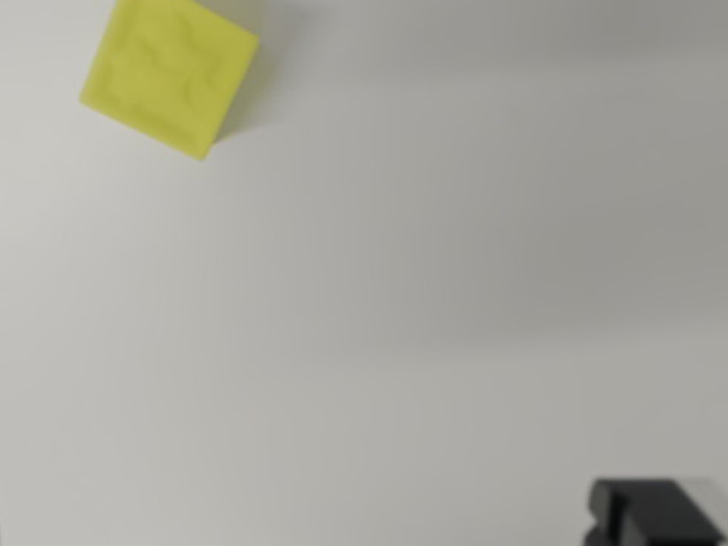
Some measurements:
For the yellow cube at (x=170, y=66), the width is 2.1 inches.
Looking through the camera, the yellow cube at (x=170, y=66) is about 11.6 inches away.
